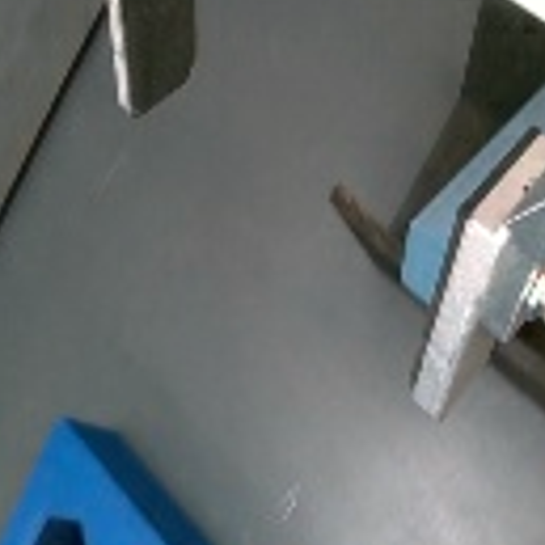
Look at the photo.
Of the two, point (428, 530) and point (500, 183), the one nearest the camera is point (500, 183).
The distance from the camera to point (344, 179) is thirty-seven centimetres.
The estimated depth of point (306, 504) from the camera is thirty-four centimetres.
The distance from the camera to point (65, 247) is forty-five centimetres.
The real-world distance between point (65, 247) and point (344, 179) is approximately twenty centimetres.
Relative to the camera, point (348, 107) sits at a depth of thirty-eight centimetres.
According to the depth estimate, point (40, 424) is forty-two centimetres from the camera.
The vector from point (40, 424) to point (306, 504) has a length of nineteen centimetres.
